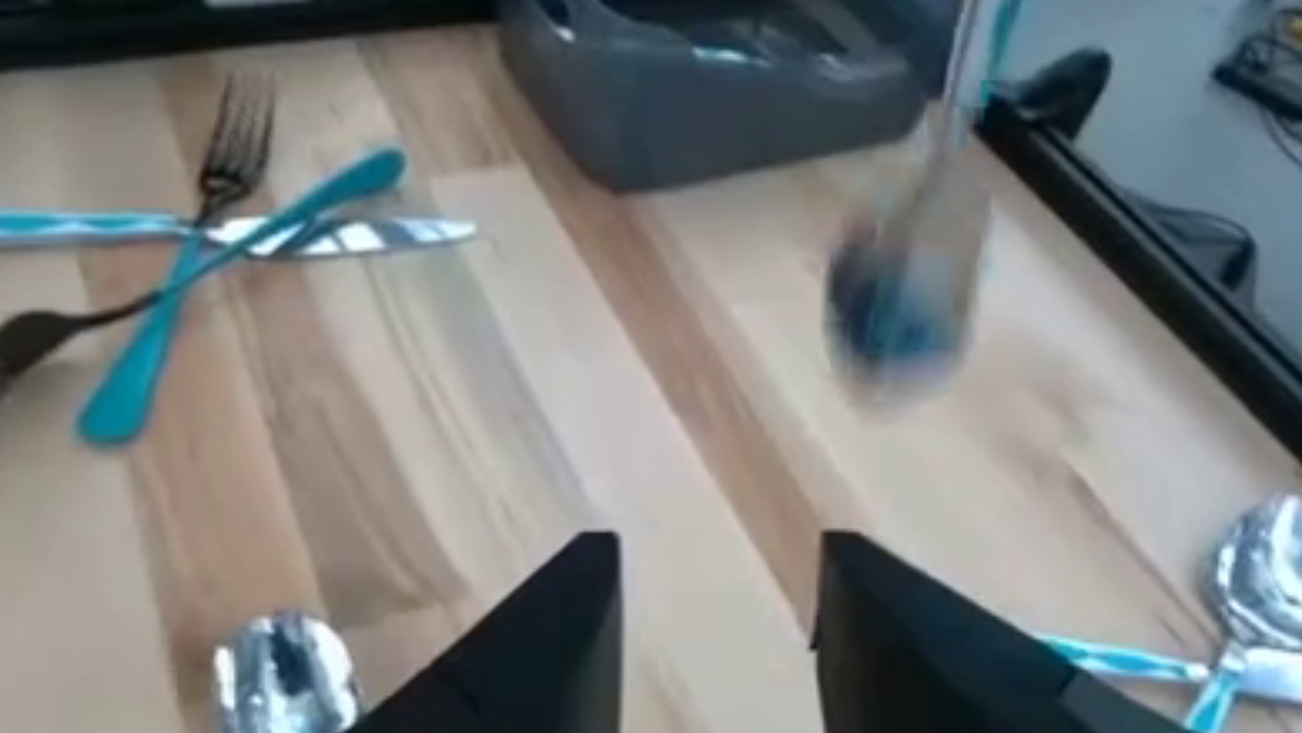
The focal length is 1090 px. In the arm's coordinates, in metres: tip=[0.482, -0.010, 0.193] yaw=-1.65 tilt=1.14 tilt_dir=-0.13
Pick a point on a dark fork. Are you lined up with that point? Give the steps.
Dark fork: pixel (38, 333)
Where the gripper would land, going straight down: below the image
Gap right in the image ≈ -0.177 m
Gap up in the image ≈ 0.187 m
Image right, in the arm's axes = (cos(yaw), sin(yaw)) = (cos(-1.65), sin(-1.65)) = (-0.079, -0.997)
Image up, in the arm's axes = (-sin(yaw), cos(yaw)) = (0.997, -0.079)
Move = gap right × image right + gap up × image up = -0.177 × (-0.079, -0.997) + 0.187 × (0.997, -0.079) = (0.200, 0.162) m
Goal = tip + move = (0.482, -0.010) + (0.200, 0.162) = (0.682, 0.152) m
Length of the move = √(0.200² + 0.162²) = 0.257 m
Lined up (within 0.02 m)? 0.257 ≥ 0.02, so no
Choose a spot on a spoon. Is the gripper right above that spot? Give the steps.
Spoon: pixel (1280, 574)
Where the gripper would land, going straight down: below the image
Gap right in the image ≈ 0.228 m
Gap up in the image ≈ 0.140 m
Image right, in the arm's axes = (cos(yaw), sin(yaw)) = (cos(-1.65), sin(-1.65)) = (-0.079, -0.997)
Image up, in the arm's axes = (-sin(yaw), cos(yaw)) = (0.997, -0.079)
Move = gap right × image right + gap up × image up = 0.228 × (-0.079, -0.997) + 0.140 × (0.997, -0.079) = (0.122, -0.238) m
Goal = tip + move = (0.482, -0.010) + (0.122, -0.238) = (0.604, -0.248) m
Length of the move = √(0.122² + (-0.238)²) = 0.267 m
Lined up (within 0.02 m)? 0.267 ≥ 0.02, so no
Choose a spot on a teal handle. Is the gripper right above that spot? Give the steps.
Teal handle: pixel (118, 406)
Where the gripper would land, going straight down: below the image
Gap right in the image ≈ -0.149 m
Gap up in the image ≈ 0.170 m
Image right, in the arm's axes = (cos(yaw), sin(yaw)) = (cos(-1.65), sin(-1.65)) = (-0.079, -0.997)
Image up, in the arm's axes = (-sin(yaw), cos(yaw)) = (0.997, -0.079)
Move = gap right × image right + gap up × image up = -0.149 × (-0.079, -0.997) + 0.170 × (0.997, -0.079) = (0.181, 0.135) m
Goal = tip + move = (0.482, -0.010) + (0.181, 0.135) = (0.663, 0.125) m
Length of the move = √(0.181² + 0.135²) = 0.226 m
Lined up (within 0.02 m)? 0.226 ≥ 0.02, so no
